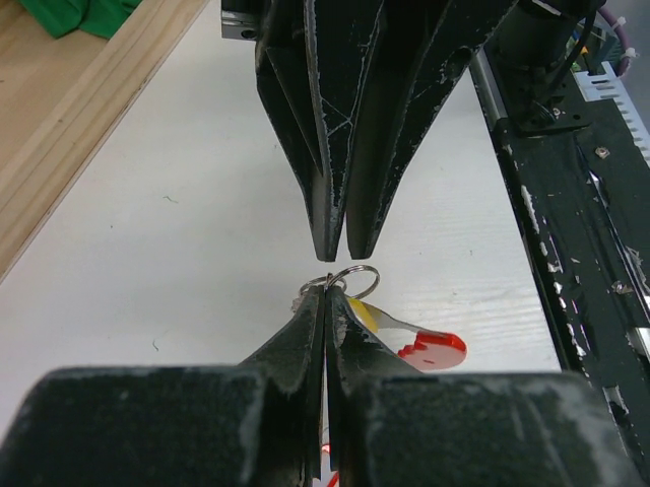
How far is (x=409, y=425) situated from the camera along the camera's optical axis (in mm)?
31

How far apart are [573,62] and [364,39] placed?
37.0 centimetres

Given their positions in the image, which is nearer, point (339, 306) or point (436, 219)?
point (339, 306)

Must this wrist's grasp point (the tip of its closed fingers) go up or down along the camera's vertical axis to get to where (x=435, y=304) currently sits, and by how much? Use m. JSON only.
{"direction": "down", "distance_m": 0.030}

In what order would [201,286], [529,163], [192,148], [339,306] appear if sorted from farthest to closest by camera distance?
1. [192,148]
2. [529,163]
3. [201,286]
4. [339,306]

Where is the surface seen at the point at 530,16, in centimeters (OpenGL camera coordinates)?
(17.6, 20.0, -34.7)

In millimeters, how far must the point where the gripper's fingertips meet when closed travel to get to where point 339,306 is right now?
31

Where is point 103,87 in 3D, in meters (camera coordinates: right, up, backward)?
(-0.224, 0.152, -0.385)

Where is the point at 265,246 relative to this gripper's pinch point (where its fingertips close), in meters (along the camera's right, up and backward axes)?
(-0.054, 0.016, -0.194)

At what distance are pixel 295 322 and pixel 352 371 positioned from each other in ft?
0.118

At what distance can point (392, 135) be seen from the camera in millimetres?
124

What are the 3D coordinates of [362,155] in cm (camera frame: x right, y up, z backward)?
(1.1, 3.2, -14.5)

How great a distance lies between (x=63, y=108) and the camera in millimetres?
357

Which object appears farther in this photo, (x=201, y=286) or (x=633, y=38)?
(x=633, y=38)

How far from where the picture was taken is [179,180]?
0.379 m

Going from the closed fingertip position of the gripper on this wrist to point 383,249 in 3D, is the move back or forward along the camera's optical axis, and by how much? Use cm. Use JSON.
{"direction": "forward", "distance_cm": 18.5}

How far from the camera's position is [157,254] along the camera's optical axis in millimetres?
347

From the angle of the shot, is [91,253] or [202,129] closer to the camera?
[91,253]

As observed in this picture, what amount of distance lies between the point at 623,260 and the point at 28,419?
381 mm

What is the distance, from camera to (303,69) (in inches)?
5.29

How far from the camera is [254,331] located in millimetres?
312

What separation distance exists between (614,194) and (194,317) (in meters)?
0.368

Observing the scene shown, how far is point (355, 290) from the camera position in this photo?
1.051 ft

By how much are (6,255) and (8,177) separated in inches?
2.73

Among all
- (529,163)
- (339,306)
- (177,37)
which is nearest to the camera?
(339,306)

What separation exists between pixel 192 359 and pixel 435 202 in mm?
240

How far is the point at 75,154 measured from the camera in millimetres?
377
